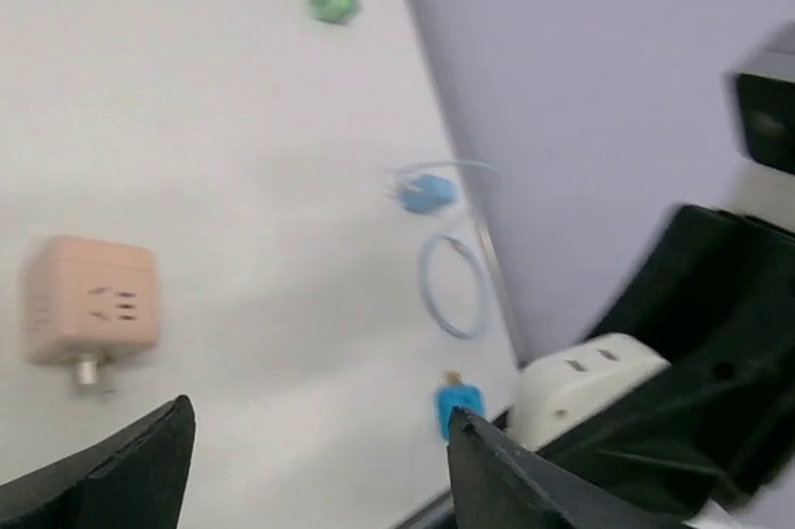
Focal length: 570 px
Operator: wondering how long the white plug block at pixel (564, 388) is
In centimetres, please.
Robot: 5 centimeters.
